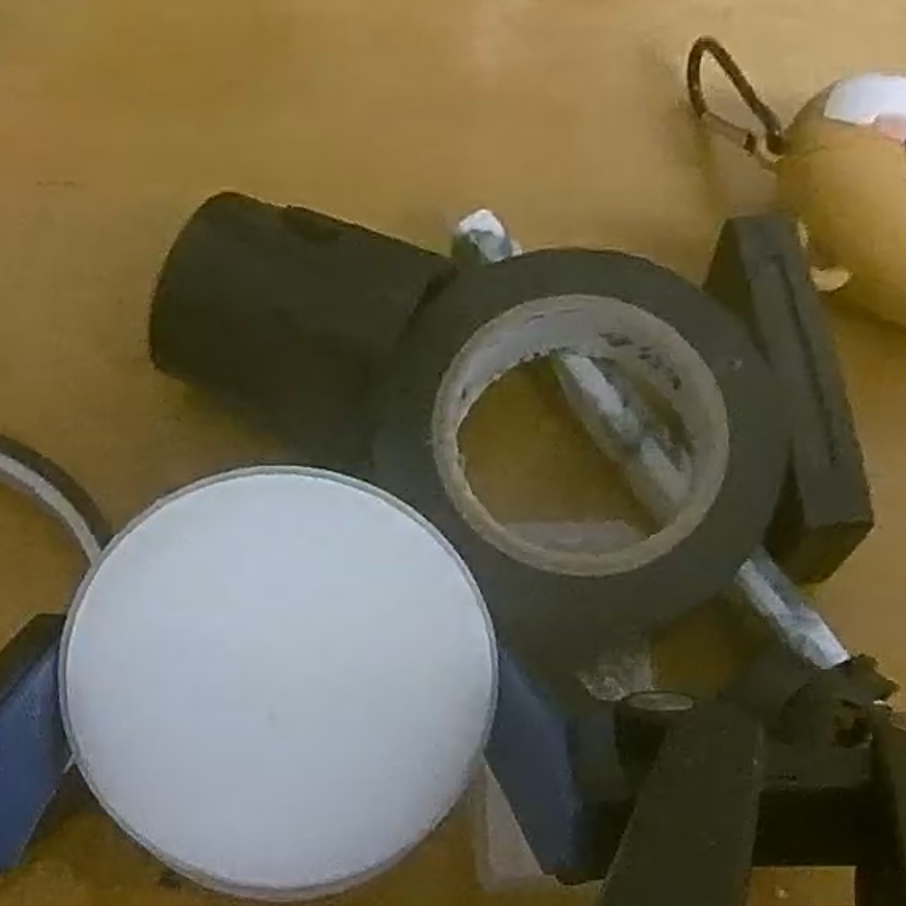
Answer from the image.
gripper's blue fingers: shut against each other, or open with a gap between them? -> open, with a gap between them
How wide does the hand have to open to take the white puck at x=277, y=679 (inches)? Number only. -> 2.0
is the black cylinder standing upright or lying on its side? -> lying on its side
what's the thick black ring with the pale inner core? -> It's a roll of black tape.
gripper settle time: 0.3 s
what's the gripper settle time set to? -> 0.3 s
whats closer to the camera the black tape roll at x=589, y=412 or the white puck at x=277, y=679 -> white puck
